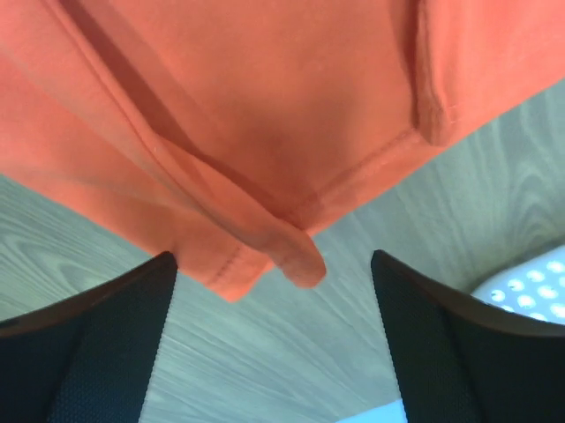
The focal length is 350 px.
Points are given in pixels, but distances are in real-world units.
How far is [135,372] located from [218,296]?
9.0cm

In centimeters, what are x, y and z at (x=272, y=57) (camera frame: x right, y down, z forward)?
(-0.4, -5.3, 11.7)

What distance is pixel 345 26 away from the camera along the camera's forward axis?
114 millimetres

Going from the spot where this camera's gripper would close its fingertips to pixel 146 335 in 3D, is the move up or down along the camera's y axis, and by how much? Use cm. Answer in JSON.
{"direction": "down", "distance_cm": 2.2}

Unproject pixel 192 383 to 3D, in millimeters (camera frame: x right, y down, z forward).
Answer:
(-70, 129, 264)

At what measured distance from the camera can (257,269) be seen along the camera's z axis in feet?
0.548

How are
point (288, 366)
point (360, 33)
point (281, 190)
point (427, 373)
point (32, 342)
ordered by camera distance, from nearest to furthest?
point (32, 342) → point (427, 373) → point (360, 33) → point (281, 190) → point (288, 366)

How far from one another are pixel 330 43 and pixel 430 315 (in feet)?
0.297

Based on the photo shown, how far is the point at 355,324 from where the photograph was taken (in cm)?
23.9

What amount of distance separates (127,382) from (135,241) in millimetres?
65

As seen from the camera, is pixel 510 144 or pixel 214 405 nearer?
pixel 510 144

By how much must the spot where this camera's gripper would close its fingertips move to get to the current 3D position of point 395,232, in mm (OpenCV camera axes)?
(64, -10, 35)

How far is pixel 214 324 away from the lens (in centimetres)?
21.7

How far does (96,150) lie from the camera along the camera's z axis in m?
0.123

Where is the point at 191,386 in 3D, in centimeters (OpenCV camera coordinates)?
(-7.2, 13.3, 26.6)

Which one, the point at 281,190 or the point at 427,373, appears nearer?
the point at 427,373

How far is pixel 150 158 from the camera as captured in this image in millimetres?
109

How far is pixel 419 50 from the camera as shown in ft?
0.354

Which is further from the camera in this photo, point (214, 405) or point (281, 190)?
point (214, 405)

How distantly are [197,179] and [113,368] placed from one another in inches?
2.49

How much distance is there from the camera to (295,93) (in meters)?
0.126

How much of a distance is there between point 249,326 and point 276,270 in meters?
0.055

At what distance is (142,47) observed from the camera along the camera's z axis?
11.0cm

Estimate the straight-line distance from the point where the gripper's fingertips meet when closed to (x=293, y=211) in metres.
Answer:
0.024

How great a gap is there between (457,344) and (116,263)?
0.155m

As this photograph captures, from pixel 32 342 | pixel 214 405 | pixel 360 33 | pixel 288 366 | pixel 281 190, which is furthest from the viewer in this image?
pixel 214 405

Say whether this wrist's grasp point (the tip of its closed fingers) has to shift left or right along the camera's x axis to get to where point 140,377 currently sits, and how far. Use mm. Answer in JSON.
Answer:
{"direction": "left", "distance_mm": 42}
